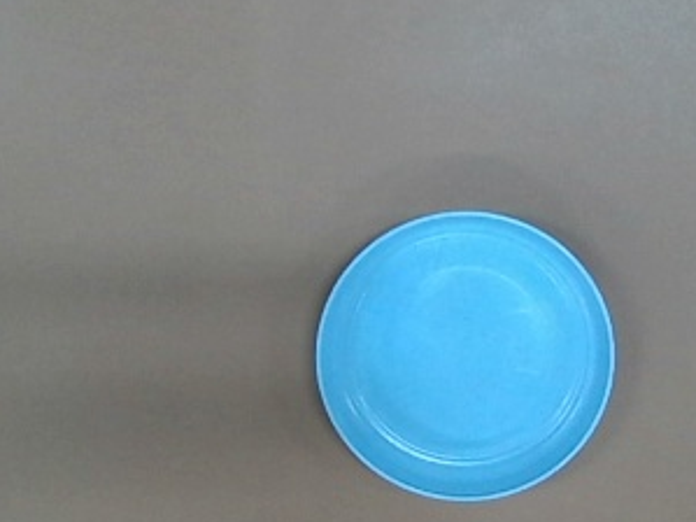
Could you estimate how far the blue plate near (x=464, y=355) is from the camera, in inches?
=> Its depth is about 24 in.
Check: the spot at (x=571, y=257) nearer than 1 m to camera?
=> Yes.
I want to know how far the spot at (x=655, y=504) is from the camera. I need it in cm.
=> 62 cm or so.
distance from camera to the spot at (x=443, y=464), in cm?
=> About 62 cm.
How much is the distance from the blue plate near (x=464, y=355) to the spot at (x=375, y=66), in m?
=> Close to 0.20 m.
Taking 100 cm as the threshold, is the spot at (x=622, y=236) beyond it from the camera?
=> No.
